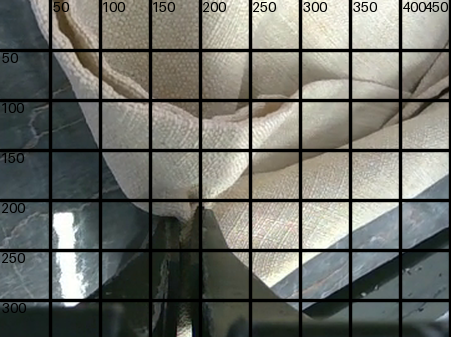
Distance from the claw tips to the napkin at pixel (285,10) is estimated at 6.8 cm.
